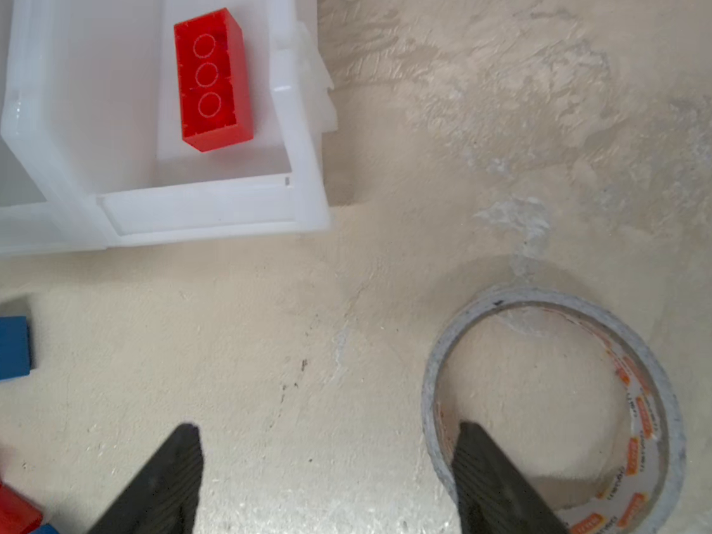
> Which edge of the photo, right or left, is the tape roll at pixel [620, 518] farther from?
left
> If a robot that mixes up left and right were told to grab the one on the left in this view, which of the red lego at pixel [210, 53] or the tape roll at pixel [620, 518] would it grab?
the tape roll
